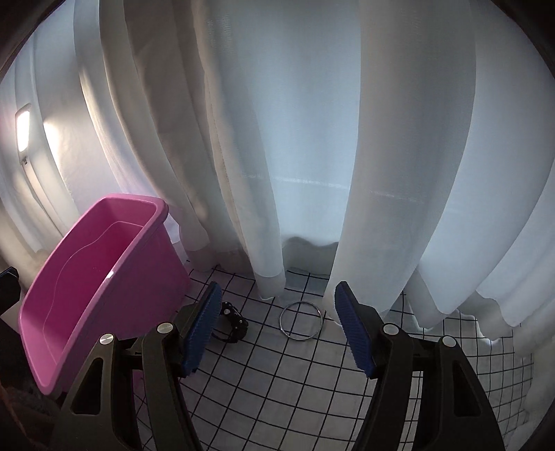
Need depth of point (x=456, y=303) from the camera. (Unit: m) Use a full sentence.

Point (x=456, y=303) sits 0.214 metres from the camera.

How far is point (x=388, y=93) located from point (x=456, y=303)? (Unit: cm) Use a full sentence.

Point (x=388, y=93) and point (x=456, y=303) sit about 28.8 centimetres from each other.

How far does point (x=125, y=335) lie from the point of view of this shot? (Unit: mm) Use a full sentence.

The camera is separated from point (x=125, y=335) by 225 millimetres.

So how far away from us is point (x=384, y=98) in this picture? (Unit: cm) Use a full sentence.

Point (x=384, y=98) sits 9.9 centimetres from the camera.

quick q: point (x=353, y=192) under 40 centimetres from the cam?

Yes.

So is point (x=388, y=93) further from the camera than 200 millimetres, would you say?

No.

